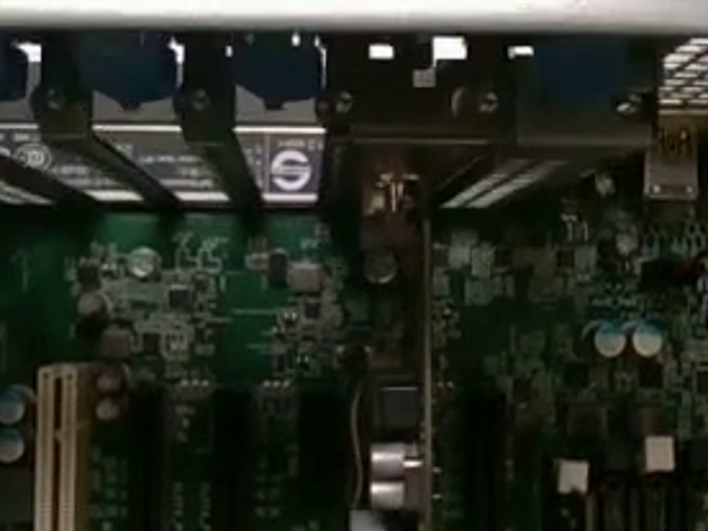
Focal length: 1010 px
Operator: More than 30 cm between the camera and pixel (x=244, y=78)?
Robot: no
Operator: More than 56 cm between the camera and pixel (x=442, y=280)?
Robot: no
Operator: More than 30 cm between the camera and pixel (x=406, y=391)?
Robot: no
